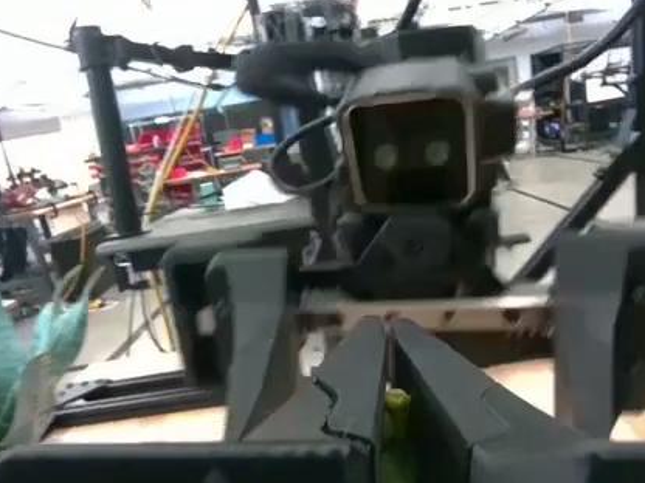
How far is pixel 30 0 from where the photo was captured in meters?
3.863

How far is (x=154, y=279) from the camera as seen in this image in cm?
100.4

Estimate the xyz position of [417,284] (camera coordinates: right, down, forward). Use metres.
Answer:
(0.033, 0.015, 0.175)

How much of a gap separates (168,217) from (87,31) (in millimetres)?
394

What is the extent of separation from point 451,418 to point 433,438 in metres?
0.010

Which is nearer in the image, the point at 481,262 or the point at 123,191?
the point at 481,262

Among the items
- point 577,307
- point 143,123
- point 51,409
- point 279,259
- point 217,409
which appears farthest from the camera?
point 143,123

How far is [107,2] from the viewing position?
3.948 meters

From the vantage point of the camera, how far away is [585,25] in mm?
3975

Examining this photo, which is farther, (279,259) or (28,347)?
(28,347)

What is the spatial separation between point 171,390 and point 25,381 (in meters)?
0.276

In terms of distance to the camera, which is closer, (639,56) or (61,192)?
(639,56)

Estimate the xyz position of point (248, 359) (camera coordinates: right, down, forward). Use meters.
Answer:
(-0.020, 0.032, 0.135)

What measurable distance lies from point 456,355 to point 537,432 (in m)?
0.026

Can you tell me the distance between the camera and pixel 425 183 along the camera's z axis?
174mm

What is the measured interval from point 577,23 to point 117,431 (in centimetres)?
456.3

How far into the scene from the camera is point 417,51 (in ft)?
0.716

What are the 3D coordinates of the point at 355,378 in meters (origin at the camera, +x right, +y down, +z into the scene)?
(0.005, 0.021, 0.075)

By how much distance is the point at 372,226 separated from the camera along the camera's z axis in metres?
0.189

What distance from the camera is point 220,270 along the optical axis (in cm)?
16.5

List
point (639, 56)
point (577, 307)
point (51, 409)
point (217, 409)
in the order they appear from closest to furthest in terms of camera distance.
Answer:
point (577, 307), point (51, 409), point (639, 56), point (217, 409)

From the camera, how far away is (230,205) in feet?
3.655

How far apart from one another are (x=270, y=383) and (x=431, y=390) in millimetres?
69
